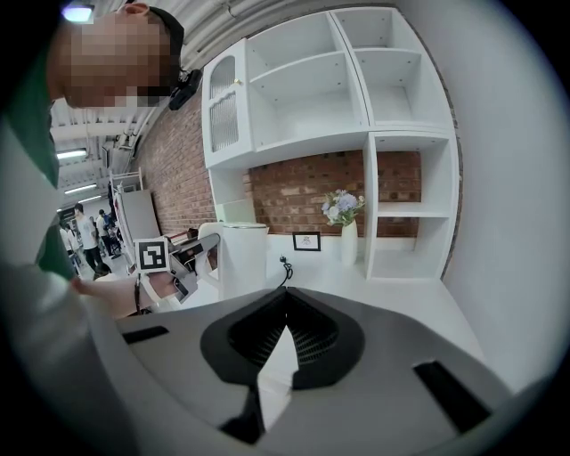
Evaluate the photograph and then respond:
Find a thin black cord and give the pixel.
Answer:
(289, 272)

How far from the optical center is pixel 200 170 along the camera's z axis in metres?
1.090

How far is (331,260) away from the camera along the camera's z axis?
2.091ft

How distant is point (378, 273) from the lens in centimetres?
46.8

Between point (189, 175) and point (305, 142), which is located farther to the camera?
point (189, 175)

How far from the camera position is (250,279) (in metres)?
0.359

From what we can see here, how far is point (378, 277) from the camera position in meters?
0.450

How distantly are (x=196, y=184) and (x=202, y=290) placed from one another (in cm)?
105.8

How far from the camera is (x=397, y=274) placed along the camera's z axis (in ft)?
1.424

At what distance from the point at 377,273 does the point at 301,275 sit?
32.1 cm

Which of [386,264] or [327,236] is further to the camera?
[327,236]

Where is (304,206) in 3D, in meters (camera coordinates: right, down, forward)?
(0.108, -0.097, 0.804)

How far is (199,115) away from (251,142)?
42.76 inches

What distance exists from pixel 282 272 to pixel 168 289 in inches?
18.12

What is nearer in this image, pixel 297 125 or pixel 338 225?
pixel 297 125

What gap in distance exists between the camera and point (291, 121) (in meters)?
0.616

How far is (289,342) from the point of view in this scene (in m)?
0.307

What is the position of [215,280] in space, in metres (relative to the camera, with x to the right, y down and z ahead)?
(-0.202, 0.166, 0.343)
